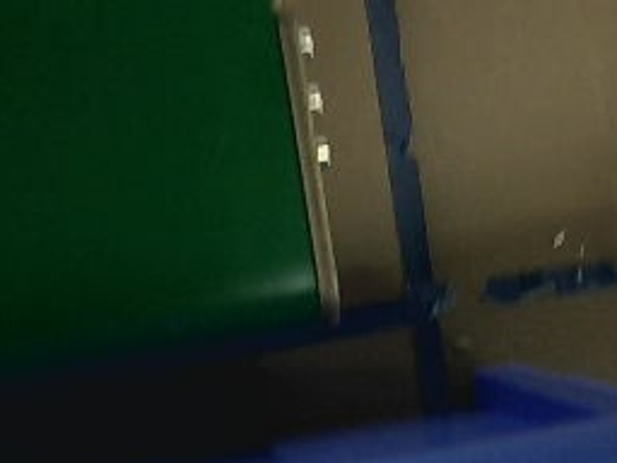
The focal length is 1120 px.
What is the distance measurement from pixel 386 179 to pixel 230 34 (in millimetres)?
100

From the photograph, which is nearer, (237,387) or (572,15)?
(237,387)

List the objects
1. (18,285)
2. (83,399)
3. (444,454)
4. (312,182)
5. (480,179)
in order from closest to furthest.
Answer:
(444,454) → (18,285) → (312,182) → (83,399) → (480,179)

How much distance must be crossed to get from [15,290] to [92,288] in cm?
2.0

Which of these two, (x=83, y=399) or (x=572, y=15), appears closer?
(x=83, y=399)

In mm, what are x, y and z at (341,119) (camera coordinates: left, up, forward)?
(-11, 38, 393)

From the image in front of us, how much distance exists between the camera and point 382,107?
39.5cm

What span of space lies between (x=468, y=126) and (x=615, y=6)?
0.229ft

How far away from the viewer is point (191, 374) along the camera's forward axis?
1.218ft

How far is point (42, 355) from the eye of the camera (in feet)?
0.97

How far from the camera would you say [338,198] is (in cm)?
38.8

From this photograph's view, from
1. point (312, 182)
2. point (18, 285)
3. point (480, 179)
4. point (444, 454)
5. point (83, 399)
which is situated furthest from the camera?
point (480, 179)

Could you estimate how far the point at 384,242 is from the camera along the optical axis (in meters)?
0.39

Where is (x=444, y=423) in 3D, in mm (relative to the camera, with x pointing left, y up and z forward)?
(-46, -65, 375)

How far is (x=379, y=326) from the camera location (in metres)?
0.38

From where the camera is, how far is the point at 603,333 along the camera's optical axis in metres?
0.39

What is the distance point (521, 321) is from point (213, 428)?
114 millimetres

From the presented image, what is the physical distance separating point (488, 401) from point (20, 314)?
0.17 metres

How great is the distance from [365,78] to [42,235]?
143 millimetres

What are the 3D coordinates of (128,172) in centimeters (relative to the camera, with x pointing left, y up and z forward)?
(4.8, 1.6, 30.3)

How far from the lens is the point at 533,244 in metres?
0.40

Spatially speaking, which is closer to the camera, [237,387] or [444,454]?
[444,454]

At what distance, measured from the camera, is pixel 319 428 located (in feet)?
1.23
